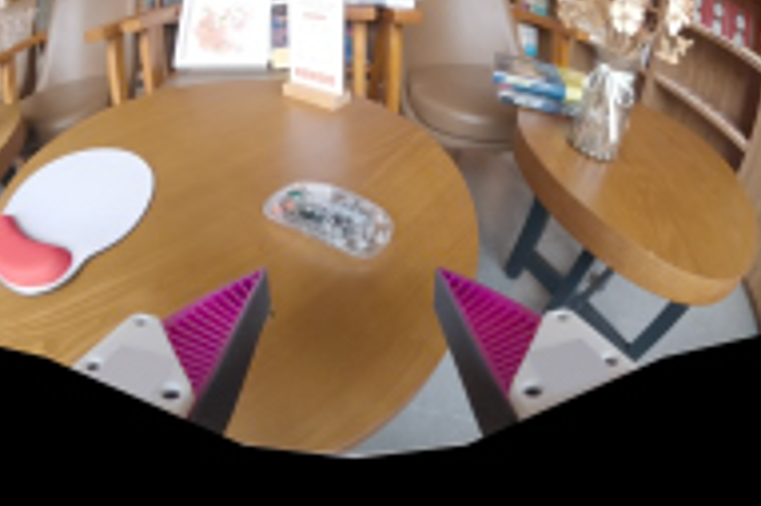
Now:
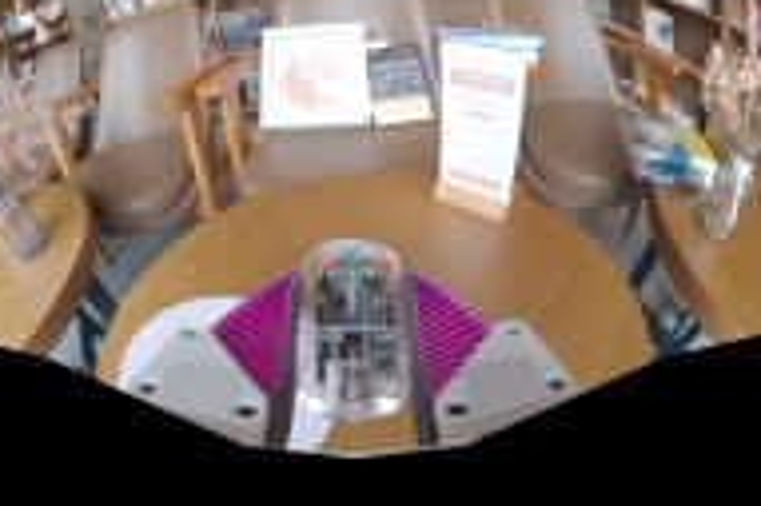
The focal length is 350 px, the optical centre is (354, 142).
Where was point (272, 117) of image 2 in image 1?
[185, 58]
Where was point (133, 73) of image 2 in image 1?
[76, 22]
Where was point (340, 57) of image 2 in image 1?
[249, 10]
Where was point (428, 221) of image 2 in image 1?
[272, 109]
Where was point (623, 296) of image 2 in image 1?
[446, 176]
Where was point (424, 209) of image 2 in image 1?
[272, 102]
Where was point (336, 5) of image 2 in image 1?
out of view
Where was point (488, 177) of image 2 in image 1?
[322, 72]
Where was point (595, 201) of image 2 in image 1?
[472, 139]
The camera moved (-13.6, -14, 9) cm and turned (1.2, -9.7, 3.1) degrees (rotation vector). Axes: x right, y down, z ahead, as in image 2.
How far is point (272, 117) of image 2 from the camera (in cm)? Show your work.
Match in image 1: (185, 58)
Lens distortion: too large to triangulate
Depth ≈ 95.4 cm
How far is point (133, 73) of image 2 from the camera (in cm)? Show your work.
Match in image 1: (76, 22)
Lens distortion: too large to triangulate
Depth ≈ 102.3 cm
